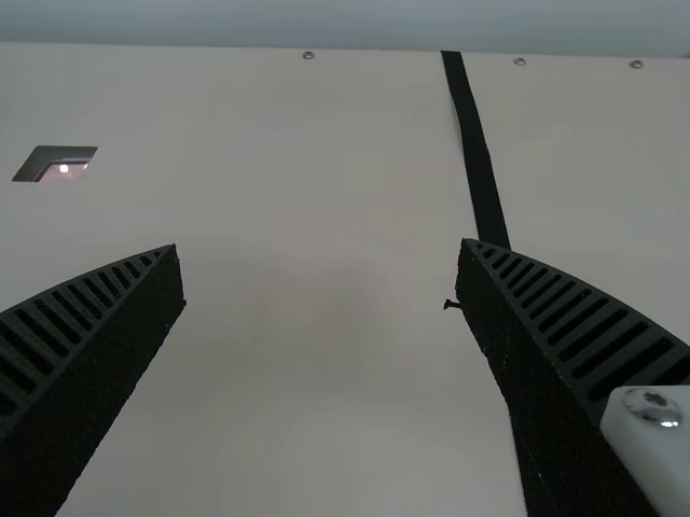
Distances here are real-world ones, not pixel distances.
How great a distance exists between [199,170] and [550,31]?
0.473 metres

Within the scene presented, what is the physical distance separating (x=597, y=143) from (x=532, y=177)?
0.095m

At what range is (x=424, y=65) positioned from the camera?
50.5cm

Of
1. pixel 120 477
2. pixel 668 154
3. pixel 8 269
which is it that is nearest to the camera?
pixel 120 477

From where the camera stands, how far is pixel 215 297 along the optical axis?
309 mm

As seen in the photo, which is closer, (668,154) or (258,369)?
(258,369)

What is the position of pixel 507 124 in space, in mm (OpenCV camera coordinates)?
(167, -138, 436)

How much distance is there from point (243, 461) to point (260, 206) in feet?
0.666

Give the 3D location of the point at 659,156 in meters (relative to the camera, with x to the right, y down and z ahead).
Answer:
(0.307, -0.099, 0.411)

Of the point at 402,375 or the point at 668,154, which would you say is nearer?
the point at 402,375

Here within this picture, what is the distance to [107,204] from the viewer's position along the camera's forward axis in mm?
365

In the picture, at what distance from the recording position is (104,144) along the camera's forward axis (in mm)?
414

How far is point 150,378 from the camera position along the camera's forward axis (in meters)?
0.272

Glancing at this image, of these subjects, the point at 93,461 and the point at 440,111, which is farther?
the point at 440,111

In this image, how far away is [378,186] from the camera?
379 mm

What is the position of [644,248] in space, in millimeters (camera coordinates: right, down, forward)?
(243, -8, 341)

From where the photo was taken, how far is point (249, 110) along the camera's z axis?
0.448 meters

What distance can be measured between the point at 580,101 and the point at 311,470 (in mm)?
462

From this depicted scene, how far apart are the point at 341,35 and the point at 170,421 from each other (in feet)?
1.660

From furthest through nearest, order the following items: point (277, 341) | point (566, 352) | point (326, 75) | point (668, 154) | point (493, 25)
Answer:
point (493, 25) → point (326, 75) → point (668, 154) → point (277, 341) → point (566, 352)

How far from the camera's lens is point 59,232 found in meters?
0.346

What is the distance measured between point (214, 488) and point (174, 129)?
34.0cm

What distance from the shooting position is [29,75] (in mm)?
488
